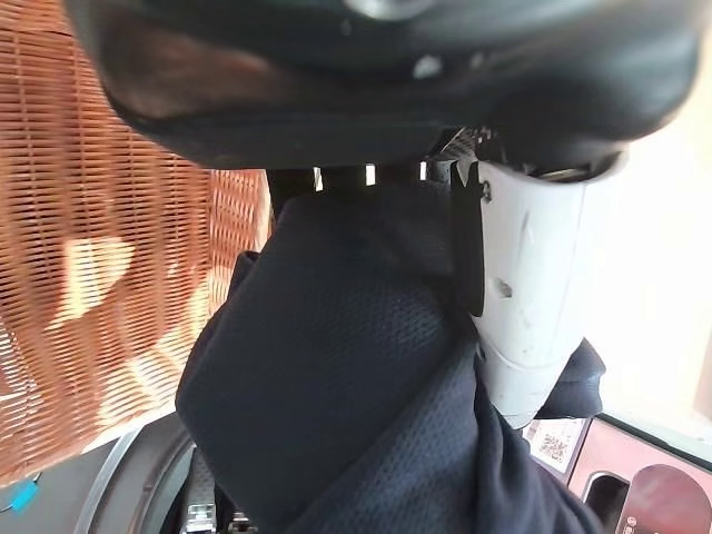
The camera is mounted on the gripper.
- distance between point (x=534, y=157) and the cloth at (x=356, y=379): 4.2 cm
